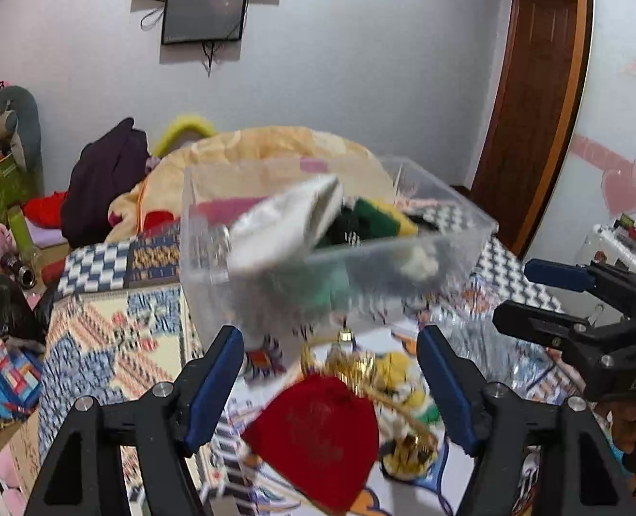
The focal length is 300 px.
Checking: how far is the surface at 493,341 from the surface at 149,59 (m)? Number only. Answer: 1.650
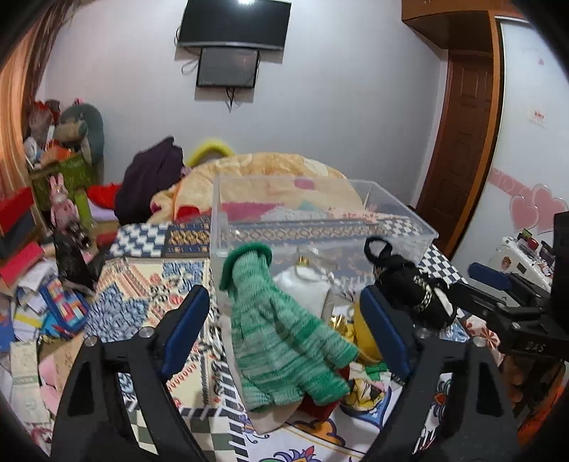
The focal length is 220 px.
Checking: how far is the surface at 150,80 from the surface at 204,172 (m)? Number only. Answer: 1.041
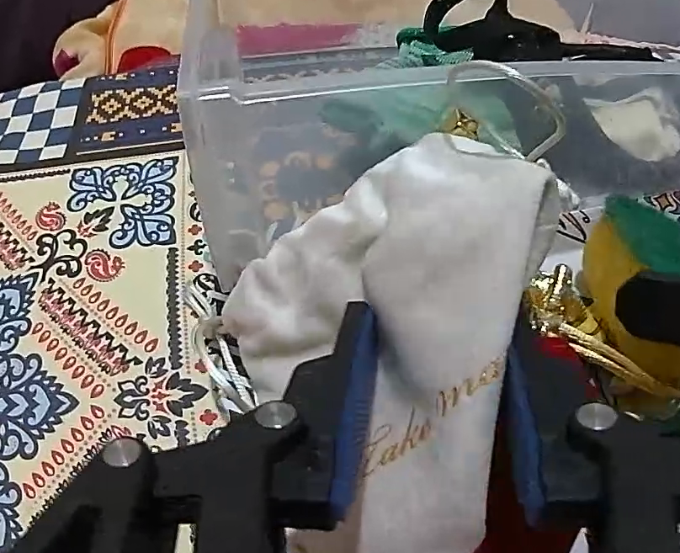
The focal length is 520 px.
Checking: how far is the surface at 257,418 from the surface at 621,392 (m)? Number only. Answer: 0.101
